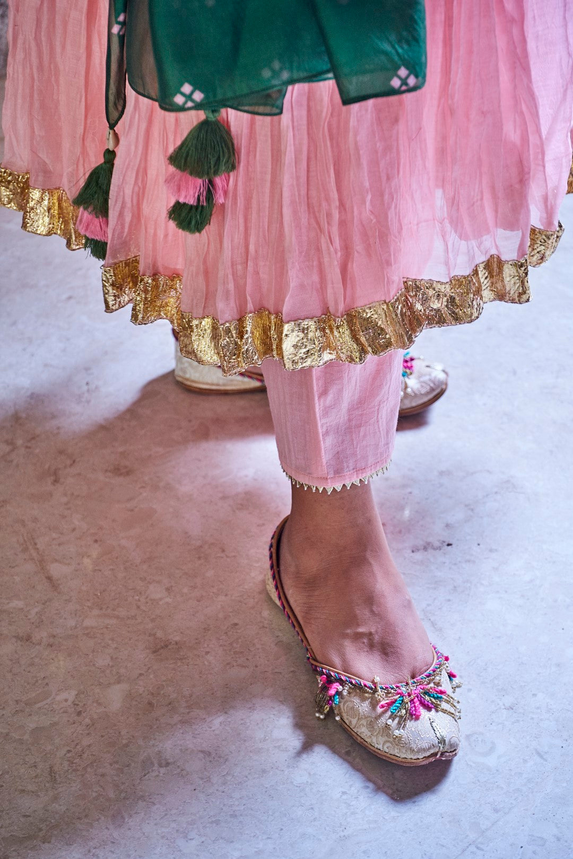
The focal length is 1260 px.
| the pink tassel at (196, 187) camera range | 872mm |
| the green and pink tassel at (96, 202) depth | 936mm |
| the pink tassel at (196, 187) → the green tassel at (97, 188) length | 100mm |
